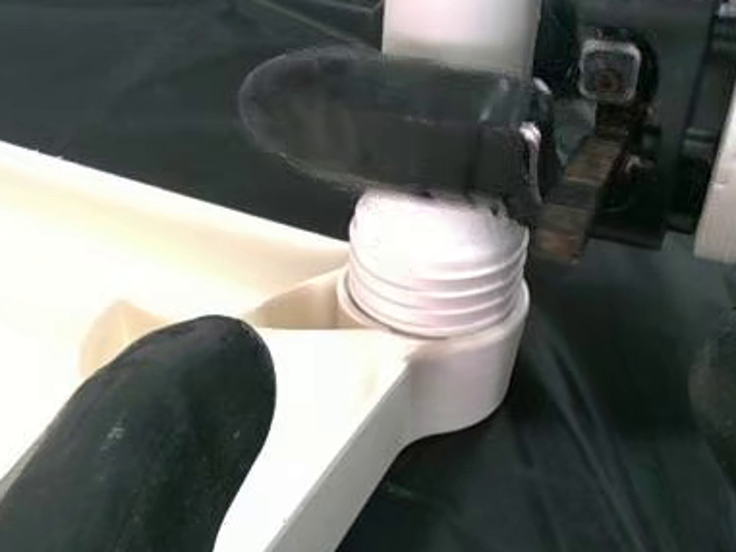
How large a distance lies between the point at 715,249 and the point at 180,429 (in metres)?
0.12

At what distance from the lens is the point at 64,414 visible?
0.07 metres

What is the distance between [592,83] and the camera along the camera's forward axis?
0.16 meters

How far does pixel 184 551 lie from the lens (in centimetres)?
7.2

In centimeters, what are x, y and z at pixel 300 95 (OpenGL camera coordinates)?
(-1.5, 3.9, -17.5)

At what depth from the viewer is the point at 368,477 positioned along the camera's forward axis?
0.19 metres

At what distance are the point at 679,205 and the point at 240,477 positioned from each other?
4.39 inches

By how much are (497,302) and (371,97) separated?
6.3 centimetres

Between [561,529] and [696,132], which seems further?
[561,529]

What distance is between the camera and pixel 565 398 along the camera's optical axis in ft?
0.80

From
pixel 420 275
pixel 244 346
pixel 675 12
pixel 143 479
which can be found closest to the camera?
pixel 143 479

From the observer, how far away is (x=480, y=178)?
0.16 m

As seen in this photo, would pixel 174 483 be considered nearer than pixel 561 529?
Yes

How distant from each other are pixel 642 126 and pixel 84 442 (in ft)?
0.42

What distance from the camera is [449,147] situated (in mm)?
160

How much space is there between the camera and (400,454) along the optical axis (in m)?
0.23

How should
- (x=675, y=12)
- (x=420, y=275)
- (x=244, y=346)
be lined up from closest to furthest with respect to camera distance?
(x=244, y=346), (x=675, y=12), (x=420, y=275)

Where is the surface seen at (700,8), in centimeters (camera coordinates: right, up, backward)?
(6.1, 5.0, -14.4)

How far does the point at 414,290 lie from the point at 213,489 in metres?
0.12

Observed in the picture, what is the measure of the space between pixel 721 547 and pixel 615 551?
2.9 cm

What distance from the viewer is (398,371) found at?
0.19 meters

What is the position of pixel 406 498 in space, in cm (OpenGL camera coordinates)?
(1.0, -6.2, -21.6)

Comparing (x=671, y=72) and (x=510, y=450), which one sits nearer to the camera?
(x=671, y=72)
